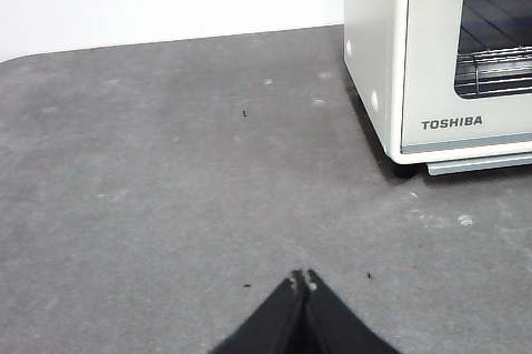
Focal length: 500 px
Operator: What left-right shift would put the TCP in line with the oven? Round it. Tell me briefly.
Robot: Around 10 centimetres right.
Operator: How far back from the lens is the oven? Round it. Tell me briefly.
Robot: Looks like 33 centimetres.
